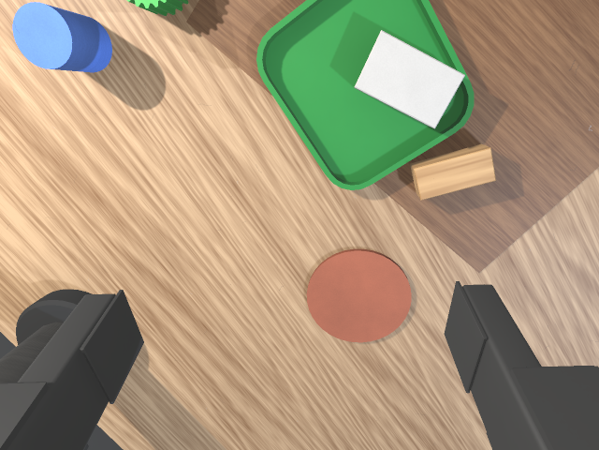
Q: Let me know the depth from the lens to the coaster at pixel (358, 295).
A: 29.6 cm
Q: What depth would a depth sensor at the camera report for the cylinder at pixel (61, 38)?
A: 22.7 cm
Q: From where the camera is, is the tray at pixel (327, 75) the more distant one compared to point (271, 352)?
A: No
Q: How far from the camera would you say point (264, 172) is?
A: 27.6 cm
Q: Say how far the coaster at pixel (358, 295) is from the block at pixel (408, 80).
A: 16.6 cm
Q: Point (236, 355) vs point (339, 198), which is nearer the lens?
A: Point (339, 198)
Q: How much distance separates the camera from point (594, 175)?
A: 24.3 cm
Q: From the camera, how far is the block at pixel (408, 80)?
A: 21.6 cm
